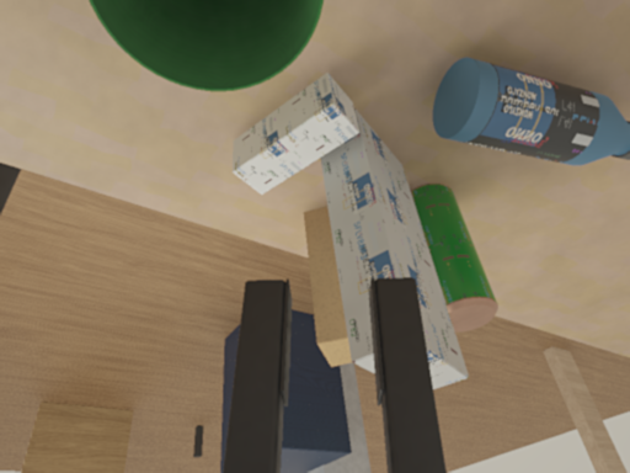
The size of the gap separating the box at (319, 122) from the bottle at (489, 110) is 61 mm.
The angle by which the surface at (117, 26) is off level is 89°.
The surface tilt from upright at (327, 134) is 90°.
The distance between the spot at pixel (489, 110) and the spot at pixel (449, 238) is 119 mm.
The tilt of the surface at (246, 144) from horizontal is 90°.
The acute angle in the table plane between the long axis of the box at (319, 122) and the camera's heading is 57°.
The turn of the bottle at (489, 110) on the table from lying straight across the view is 18°.
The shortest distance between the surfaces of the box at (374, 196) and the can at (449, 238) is 33 mm.
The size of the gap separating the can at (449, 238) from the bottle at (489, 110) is 71 mm.
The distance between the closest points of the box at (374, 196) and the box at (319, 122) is 6 mm.
